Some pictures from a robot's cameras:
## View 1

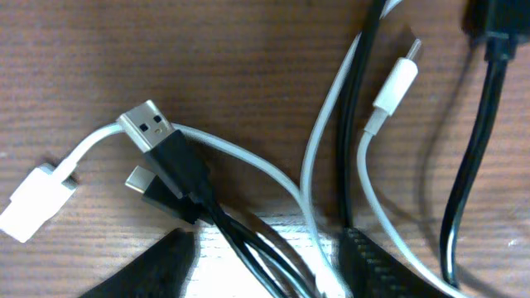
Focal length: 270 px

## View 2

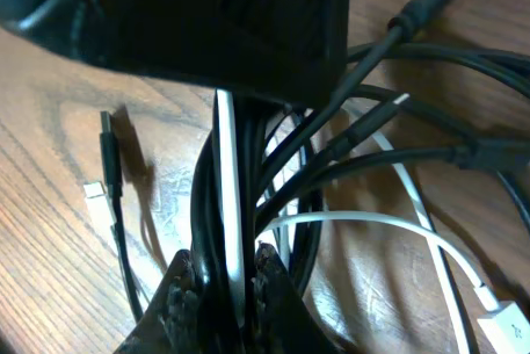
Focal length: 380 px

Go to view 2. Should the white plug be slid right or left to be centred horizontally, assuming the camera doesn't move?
left

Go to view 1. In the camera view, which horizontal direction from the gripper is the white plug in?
left

